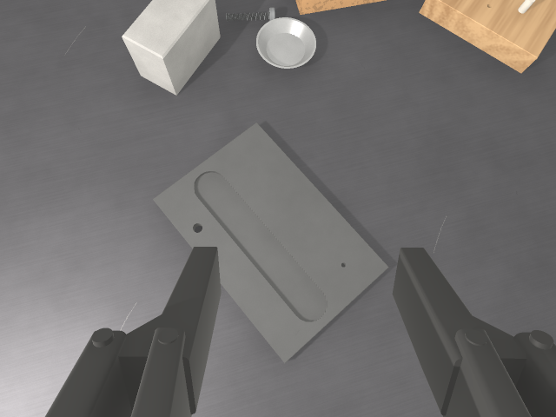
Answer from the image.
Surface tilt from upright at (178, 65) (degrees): 0
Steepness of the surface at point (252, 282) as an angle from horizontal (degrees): 0
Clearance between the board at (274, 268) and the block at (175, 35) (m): 0.075
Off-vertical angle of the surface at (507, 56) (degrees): 0
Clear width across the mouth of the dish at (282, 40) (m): 0.057
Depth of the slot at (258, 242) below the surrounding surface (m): 0.004
